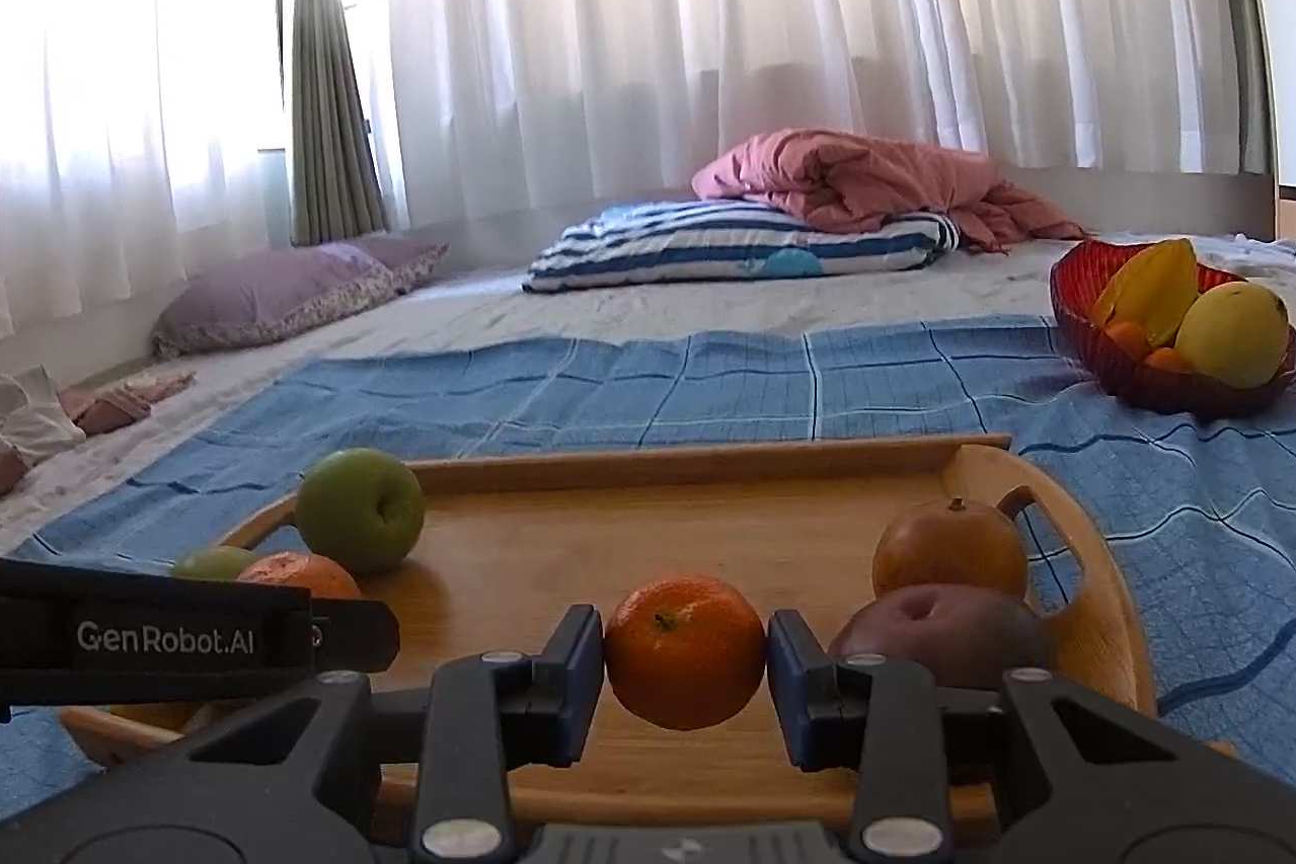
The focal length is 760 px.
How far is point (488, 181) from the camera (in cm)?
171.8
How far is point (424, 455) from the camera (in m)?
0.479
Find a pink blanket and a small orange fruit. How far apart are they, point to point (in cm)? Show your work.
Pink blanket: at (832, 180), depth: about 113.3 cm
Small orange fruit: at (685, 646), depth: about 13.1 cm
Offset across the image: about 50.3 cm
Depth offset = 113.3 - 13.1 = 100.2 cm
Total distance = sqrt(offset across the image^2 + depth offset^2) = sqrt(50.3^2 + 100.2^2) = 112.1 cm
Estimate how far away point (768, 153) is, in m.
1.177
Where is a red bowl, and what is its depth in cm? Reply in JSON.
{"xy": [1090, 262], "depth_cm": 55.8}
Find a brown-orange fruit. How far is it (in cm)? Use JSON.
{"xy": [961, 542], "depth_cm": 22.8}
